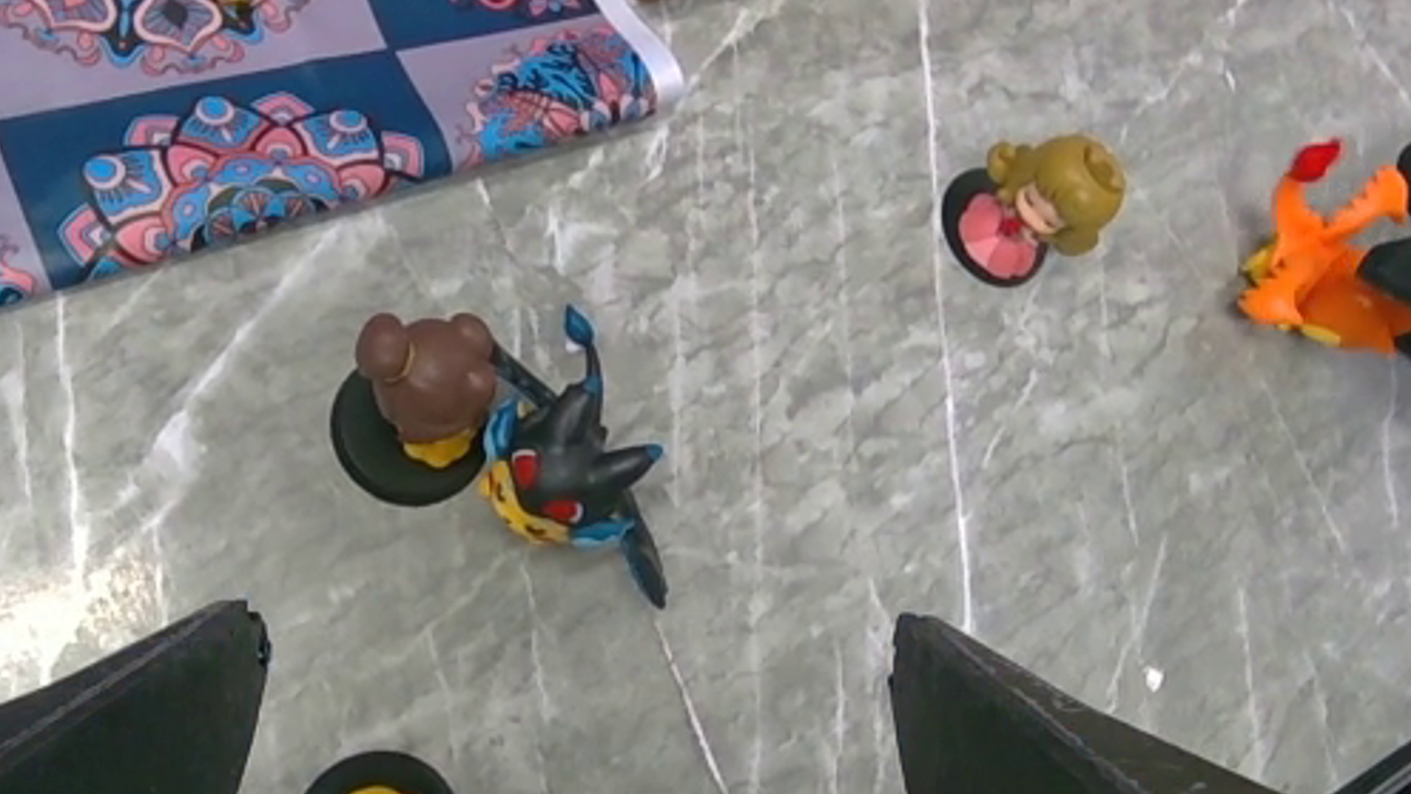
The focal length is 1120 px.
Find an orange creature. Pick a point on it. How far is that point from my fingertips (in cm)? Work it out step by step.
Where the fingertips would meet: pixel (574, 635), depth ≈ 14.9 cm
Orange creature: pixel (1310, 288), depth ≈ 43.5 cm
Forward = object depth - fingertip depth = 43.5 - 14.9 = 28.6 cm
Right of the fingertips ≈ 27.8 cm
Down from the fingertips ≈ -10.2 cm
Straight-line distance = √(forward² + right² + down²) = √(28.6² + 27.8² + (-10.2)²) = 41.2 cm
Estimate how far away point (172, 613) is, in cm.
30.2
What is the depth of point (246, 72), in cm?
33.0
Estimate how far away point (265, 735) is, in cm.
30.4
